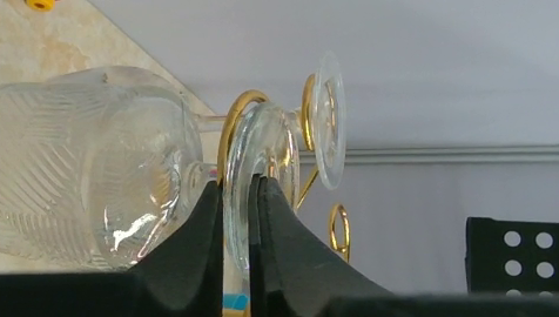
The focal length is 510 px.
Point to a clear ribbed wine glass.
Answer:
(66, 170)

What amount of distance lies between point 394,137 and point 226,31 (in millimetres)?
538

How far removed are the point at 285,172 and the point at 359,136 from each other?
0.95 m

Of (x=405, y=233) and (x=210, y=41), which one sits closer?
(x=210, y=41)

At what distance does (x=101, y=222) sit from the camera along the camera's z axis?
0.490ft

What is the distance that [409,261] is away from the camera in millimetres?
1121

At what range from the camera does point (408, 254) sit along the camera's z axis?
3.695 ft

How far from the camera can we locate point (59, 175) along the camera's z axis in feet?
0.48

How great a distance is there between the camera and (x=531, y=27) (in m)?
0.64

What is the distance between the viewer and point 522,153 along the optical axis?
3.581 feet

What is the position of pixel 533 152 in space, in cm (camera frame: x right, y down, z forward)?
(52.4, -1.5, 108.5)

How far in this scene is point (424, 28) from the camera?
0.65m

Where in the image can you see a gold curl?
[241,107]

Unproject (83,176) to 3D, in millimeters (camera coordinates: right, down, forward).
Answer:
(-58, 5, 147)

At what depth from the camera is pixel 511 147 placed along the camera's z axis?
43.14 inches

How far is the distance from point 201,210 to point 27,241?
76 mm

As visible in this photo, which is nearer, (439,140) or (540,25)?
(540,25)

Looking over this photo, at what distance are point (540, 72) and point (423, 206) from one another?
452 millimetres
